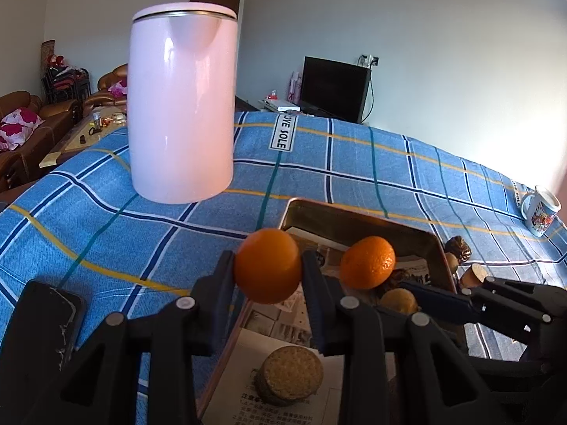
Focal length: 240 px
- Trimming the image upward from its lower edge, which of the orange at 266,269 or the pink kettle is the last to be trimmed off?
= the pink kettle
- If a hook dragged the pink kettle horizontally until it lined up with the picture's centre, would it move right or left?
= right
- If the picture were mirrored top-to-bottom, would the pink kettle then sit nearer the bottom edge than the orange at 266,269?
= yes
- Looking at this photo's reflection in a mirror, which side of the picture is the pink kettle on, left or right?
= right
